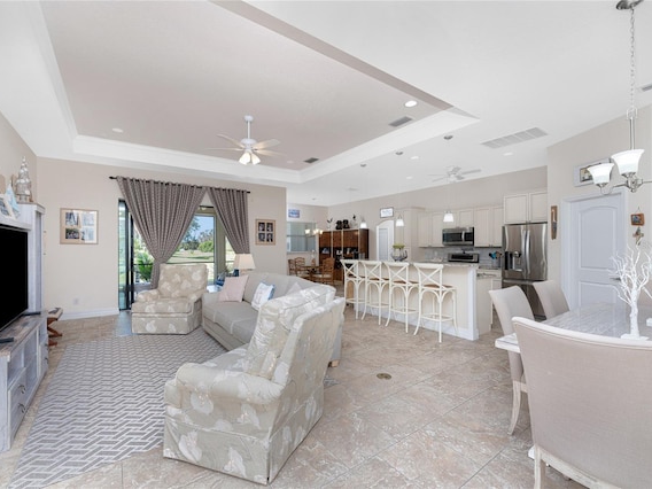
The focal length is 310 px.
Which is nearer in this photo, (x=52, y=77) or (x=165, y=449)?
(x=165, y=449)

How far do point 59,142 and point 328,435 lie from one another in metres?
5.46

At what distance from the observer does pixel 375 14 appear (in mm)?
2038

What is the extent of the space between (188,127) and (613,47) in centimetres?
473

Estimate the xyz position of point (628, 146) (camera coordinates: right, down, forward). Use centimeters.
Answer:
(344, -112, 364)

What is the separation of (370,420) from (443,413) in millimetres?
602

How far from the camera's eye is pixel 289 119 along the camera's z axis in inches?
168

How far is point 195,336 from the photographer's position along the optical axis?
425 centimetres

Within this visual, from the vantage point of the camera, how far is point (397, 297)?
5.29 meters

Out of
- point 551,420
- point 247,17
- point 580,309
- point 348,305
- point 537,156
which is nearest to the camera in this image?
point 551,420

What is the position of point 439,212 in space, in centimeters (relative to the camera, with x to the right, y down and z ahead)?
(277, -78, 769)

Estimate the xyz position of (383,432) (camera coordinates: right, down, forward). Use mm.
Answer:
(402, 1318, 2176)

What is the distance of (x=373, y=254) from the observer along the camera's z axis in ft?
32.4

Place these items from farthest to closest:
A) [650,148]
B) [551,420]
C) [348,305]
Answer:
[348,305] > [650,148] > [551,420]

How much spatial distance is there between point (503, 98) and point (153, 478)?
4.26 meters

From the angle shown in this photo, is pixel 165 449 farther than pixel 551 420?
Yes

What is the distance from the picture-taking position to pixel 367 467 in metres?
1.83

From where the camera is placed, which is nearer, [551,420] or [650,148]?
[551,420]

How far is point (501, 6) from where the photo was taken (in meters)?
2.02

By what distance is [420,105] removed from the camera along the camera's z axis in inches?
154

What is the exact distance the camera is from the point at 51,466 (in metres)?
1.77

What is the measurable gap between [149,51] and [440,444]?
394 centimetres

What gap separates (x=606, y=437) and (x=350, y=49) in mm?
2671
